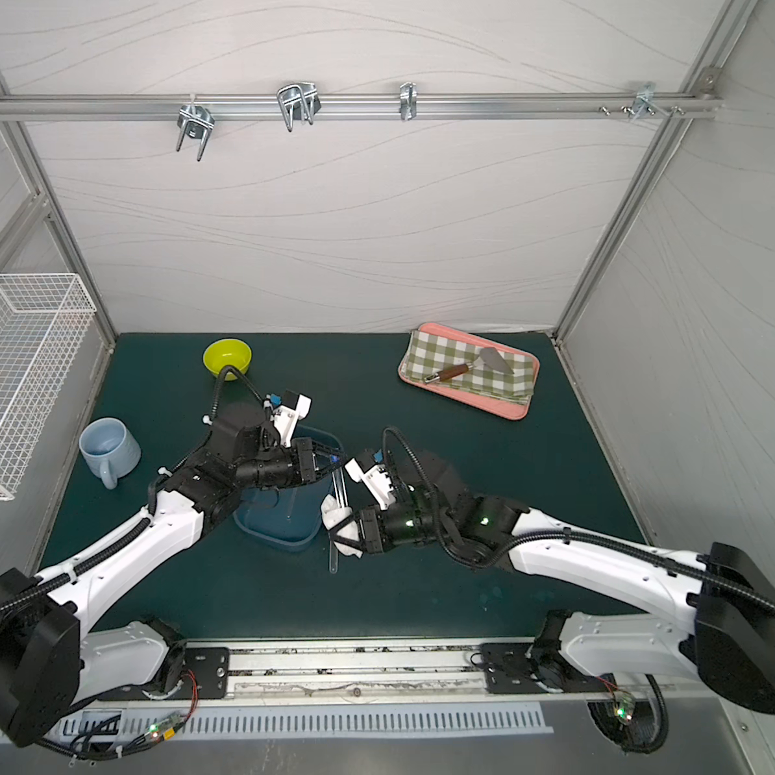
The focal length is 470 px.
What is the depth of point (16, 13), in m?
0.754
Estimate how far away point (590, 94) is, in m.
0.847
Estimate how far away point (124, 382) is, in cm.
115.2
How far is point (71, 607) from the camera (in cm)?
42.5
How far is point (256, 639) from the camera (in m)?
0.814
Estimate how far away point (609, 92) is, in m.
0.831
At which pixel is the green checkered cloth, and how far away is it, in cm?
(452, 358), 118.5 cm
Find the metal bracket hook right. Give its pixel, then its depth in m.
(644, 100), 0.780 m
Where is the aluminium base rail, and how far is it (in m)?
(284, 668), 0.764 m
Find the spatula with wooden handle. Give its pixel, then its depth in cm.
(489, 357), 117.6 cm
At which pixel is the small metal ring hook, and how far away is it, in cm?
(408, 108), 79.5 cm
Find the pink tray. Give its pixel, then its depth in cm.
(500, 380), 114.2 cm
